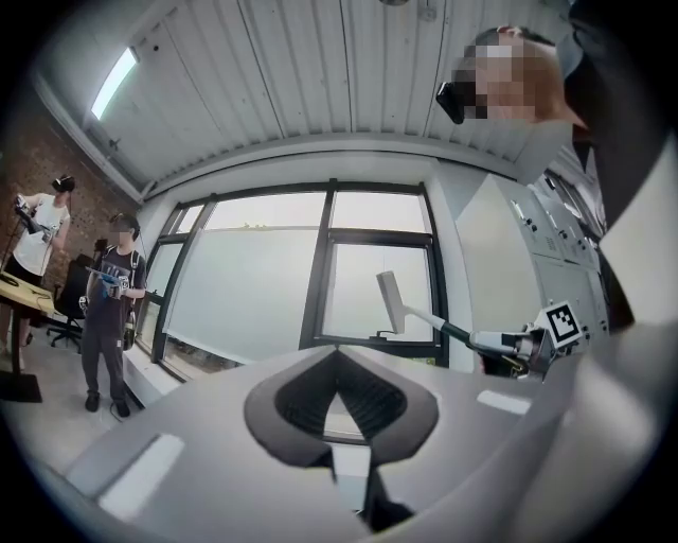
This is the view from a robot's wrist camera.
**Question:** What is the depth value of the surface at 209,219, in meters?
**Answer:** Estimated at 1.613m.

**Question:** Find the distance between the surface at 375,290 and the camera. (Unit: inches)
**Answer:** 45.2in or so.

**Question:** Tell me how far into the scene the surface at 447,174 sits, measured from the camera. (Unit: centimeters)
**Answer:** I'd say 112.5cm.

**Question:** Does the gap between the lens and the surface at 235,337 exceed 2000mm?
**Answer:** no

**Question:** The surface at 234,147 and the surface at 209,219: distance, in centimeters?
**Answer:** About 90.8cm apart.

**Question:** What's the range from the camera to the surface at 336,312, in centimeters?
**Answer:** 110.7cm, roughly.

